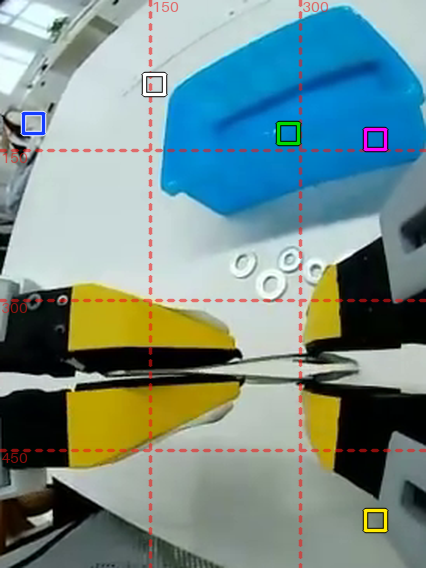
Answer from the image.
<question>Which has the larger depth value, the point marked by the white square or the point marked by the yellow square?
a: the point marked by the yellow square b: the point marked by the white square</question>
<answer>b</answer>
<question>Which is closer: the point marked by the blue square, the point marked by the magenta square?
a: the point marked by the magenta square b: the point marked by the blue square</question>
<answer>a</answer>
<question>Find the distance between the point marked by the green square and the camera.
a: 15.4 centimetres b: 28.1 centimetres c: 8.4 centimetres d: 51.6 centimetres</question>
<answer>a</answer>
